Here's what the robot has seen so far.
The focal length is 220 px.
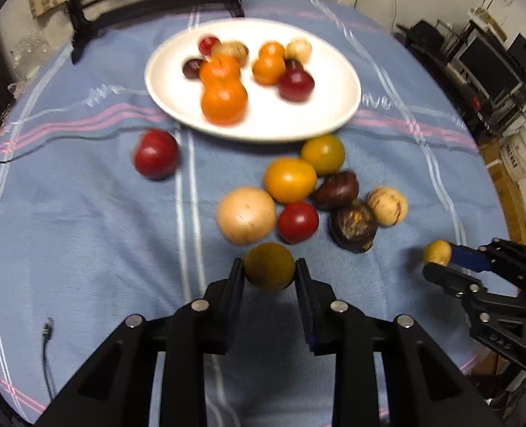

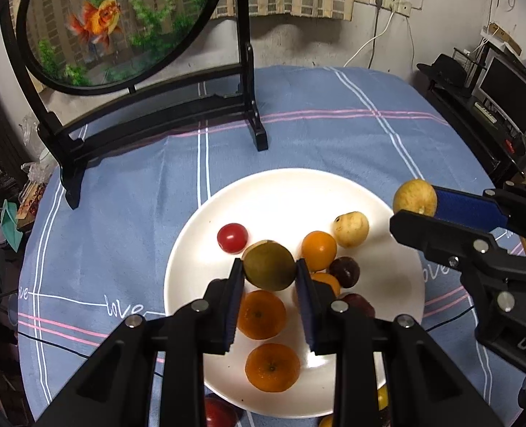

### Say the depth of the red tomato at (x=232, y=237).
212mm

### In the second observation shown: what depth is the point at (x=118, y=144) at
305mm

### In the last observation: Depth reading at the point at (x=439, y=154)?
290mm

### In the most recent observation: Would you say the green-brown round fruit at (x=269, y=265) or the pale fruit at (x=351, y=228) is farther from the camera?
the pale fruit

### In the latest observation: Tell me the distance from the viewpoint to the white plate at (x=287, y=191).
249mm

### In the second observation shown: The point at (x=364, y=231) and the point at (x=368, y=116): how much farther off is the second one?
126mm

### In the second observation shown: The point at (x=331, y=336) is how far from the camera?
65mm

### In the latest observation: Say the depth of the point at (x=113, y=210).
265mm

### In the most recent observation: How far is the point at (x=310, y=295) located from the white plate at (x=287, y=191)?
174mm

